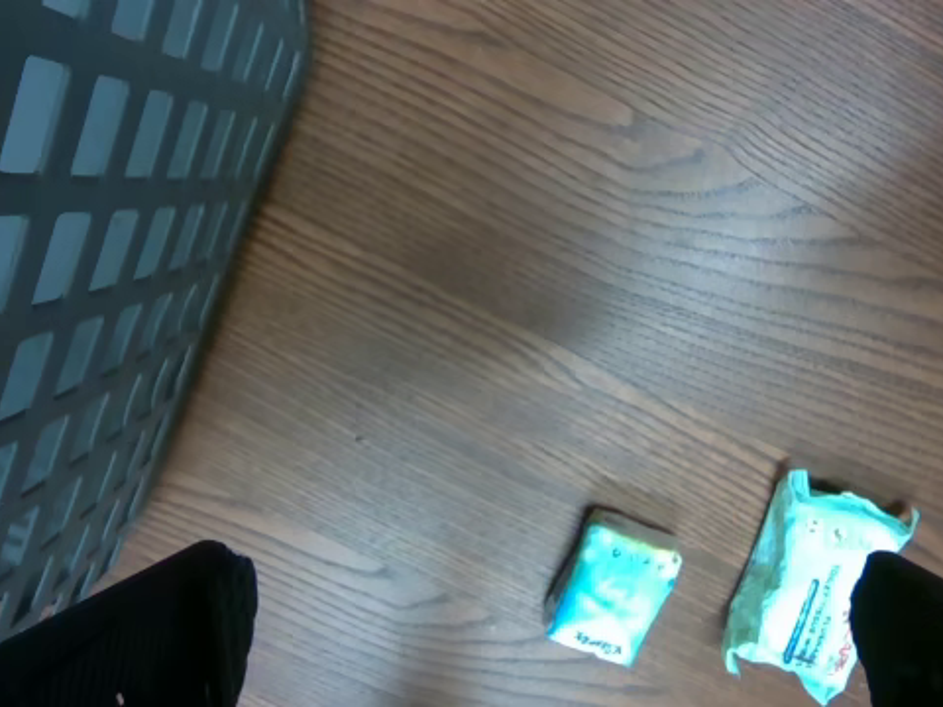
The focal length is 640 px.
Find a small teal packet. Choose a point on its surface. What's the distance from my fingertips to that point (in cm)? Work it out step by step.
Where the fingertips would meet: pixel (540, 580), depth ~ 9.5 cm
Small teal packet: pixel (615, 580), depth ~ 33.8 cm
Forward = object depth - fingertip depth = 33.8 - 9.5 = 24.3 cm
Right of the fingertips ~ 3.7 cm
Down from the fingertips ~ 8.6 cm
Total distance = sqrt(forward**2 + right**2 + down**2) = sqrt(24.3**2 + 3.7**2 + 8.6**2) = 26.0 cm
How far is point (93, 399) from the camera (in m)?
0.218
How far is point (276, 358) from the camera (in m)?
0.341
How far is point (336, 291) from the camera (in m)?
0.333
